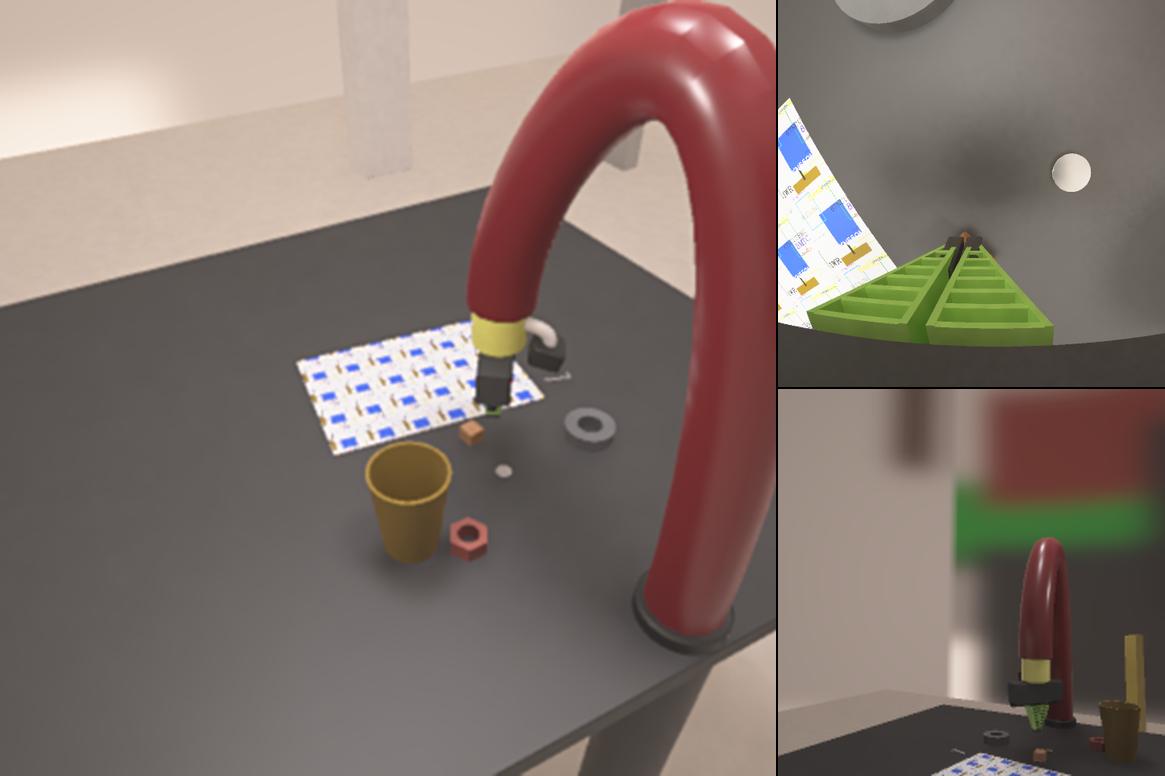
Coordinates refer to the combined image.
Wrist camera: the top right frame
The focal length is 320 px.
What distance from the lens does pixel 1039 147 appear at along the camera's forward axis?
145 mm

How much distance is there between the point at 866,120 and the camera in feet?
0.495

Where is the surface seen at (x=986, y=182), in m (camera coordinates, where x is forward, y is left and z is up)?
(0.152, -0.007, 0.005)

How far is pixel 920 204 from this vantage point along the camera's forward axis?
159mm

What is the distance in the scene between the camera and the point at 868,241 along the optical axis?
16.8 cm

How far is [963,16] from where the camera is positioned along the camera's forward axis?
5.22 inches

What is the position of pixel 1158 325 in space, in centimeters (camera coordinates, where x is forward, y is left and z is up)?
(16.4, -11.5, -8.5)

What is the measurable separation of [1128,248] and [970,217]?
0.279 feet

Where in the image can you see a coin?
(1071,172)

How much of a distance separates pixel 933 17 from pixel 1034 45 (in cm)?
4.9

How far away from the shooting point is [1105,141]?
14.0 centimetres

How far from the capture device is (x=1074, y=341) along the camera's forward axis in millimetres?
173

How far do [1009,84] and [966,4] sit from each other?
0.143ft

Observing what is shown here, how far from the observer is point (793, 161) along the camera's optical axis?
0.161 metres
